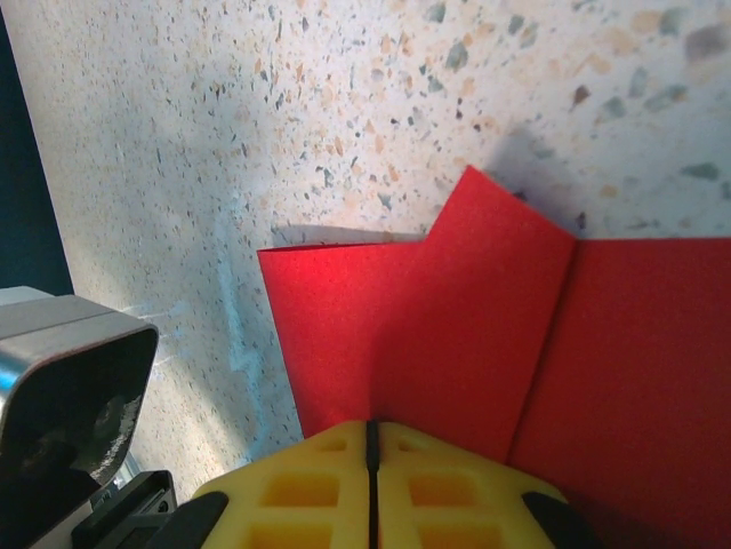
Is the spot at pixel (664, 341) nearer to the camera than the spot at pixel (149, 170), or the other way round? spot at pixel (664, 341)
Hey, which is nearer the camera, the spot at pixel (360, 142) or the spot at pixel (88, 471)? spot at pixel (360, 142)
Give me the range from the camera to the spot at pixel (119, 38). Measure in centimeters. Number only. 17.2
What distance separates the spot at pixel (271, 414) from the camera? Measure in centimeters. Number only. 14.3
Tell me how far into the scene the spot at pixel (55, 390) sits, measured from the camera. Measure in centimeters. Number only. 8.5
What's the straight distance from the spot at pixel (271, 414) over to the spot at pixel (119, 38)? Measure in centimeters. Number only. 15.5
From the spot at pixel (149, 170), how far is the spot at pixel (664, 341)? Measure in centimeters. Number only. 18.7
